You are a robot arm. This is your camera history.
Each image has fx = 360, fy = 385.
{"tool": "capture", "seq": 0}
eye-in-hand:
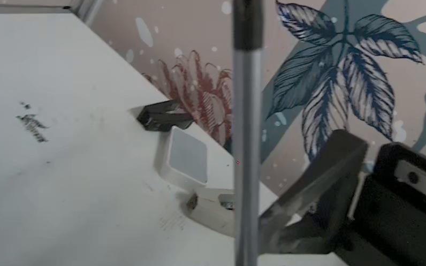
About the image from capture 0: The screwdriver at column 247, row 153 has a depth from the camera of 6.4cm.
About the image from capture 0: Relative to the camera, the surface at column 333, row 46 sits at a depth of 63.9cm.
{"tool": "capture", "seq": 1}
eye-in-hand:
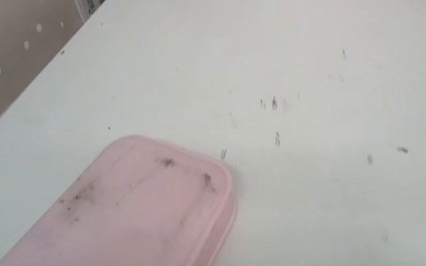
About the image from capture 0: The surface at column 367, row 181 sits 20.2cm from the camera.
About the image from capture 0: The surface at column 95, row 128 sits 53.2cm from the camera.
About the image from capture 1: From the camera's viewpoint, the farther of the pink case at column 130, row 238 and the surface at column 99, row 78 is the surface at column 99, row 78.
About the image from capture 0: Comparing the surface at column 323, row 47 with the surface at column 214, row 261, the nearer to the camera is the surface at column 214, row 261.
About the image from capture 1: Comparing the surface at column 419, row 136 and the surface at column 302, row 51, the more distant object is the surface at column 302, row 51.
